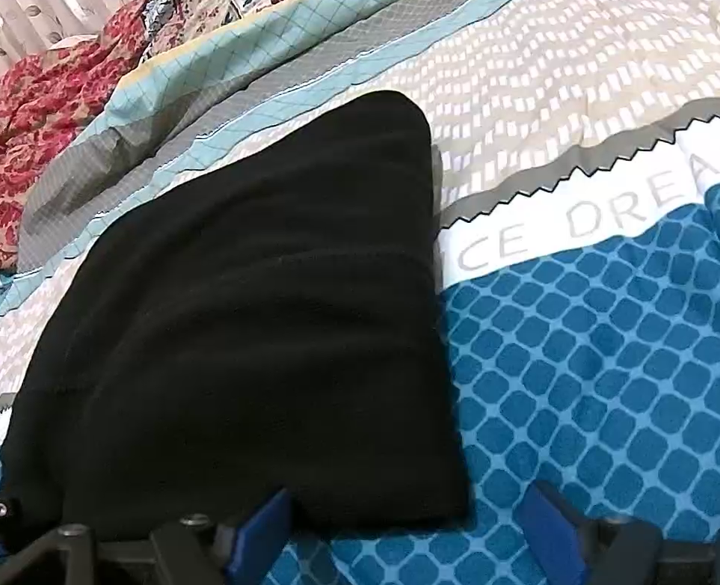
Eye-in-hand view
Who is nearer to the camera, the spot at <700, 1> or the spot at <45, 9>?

the spot at <700, 1>

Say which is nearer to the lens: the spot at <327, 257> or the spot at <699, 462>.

the spot at <699, 462>

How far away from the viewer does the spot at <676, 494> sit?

roughly 117 millimetres

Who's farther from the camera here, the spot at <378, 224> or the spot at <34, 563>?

the spot at <378, 224>

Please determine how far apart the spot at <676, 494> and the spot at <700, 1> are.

roughly 316 millimetres

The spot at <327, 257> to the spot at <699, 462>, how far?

roughly 142 millimetres

